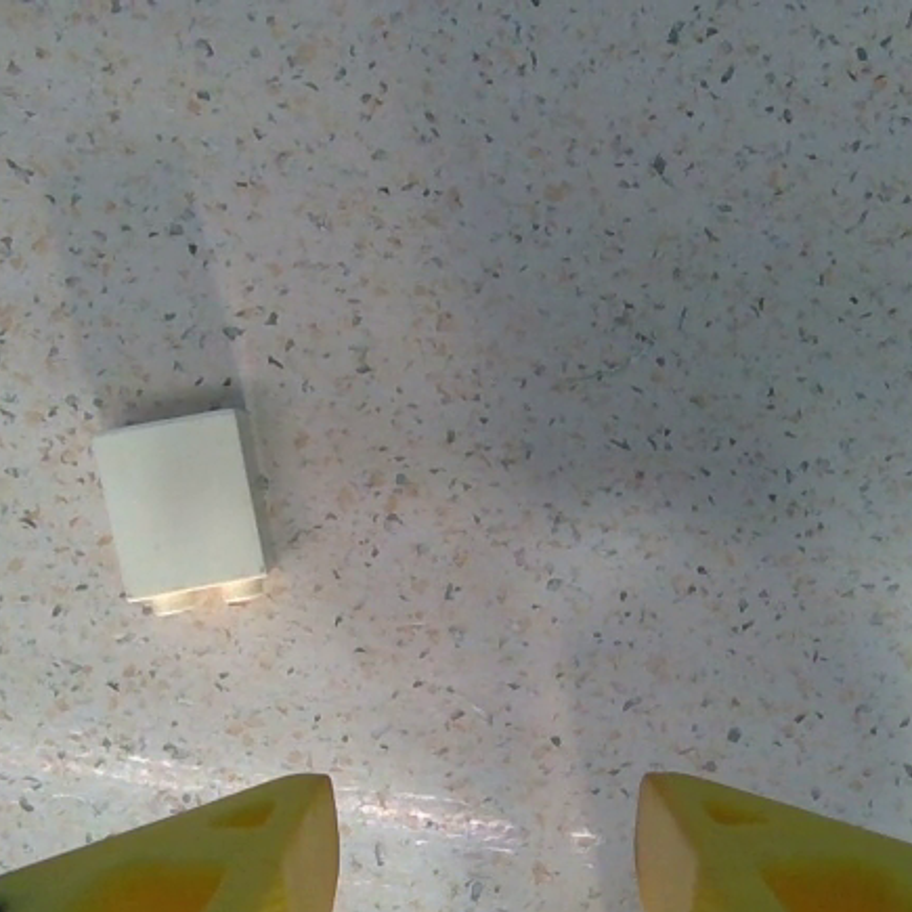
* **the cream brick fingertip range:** 11.4 cm
